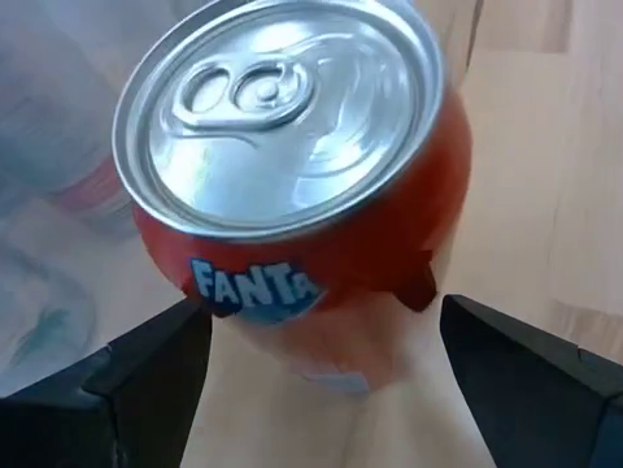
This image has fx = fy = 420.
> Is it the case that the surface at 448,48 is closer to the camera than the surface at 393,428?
No
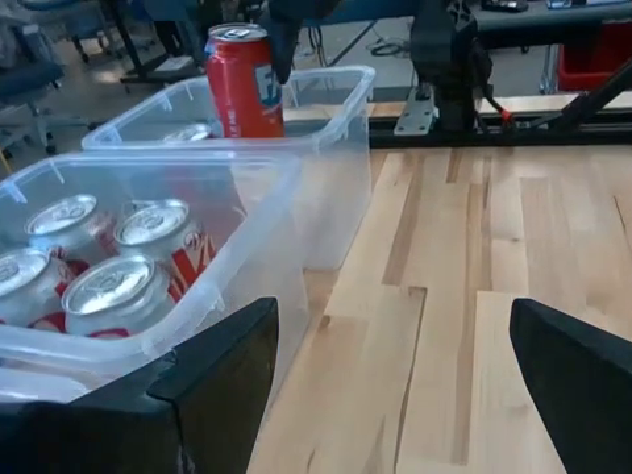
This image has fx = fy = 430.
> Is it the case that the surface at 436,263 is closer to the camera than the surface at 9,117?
Yes
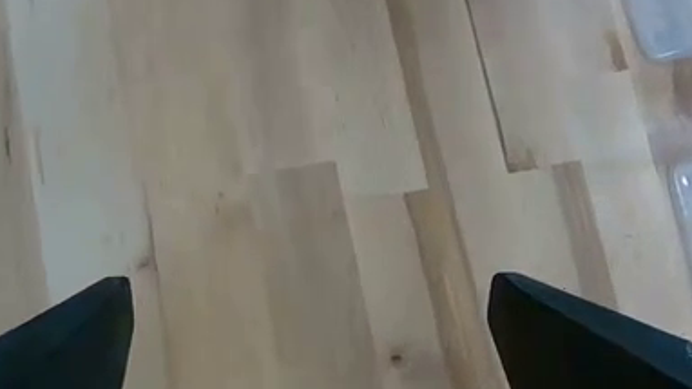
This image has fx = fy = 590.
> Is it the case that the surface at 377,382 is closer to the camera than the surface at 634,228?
Yes
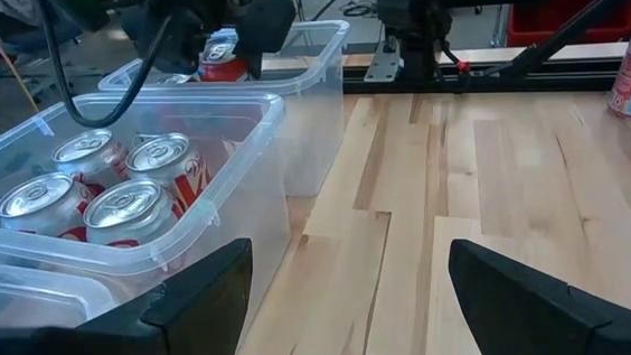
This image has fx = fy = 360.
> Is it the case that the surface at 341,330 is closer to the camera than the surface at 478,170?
Yes
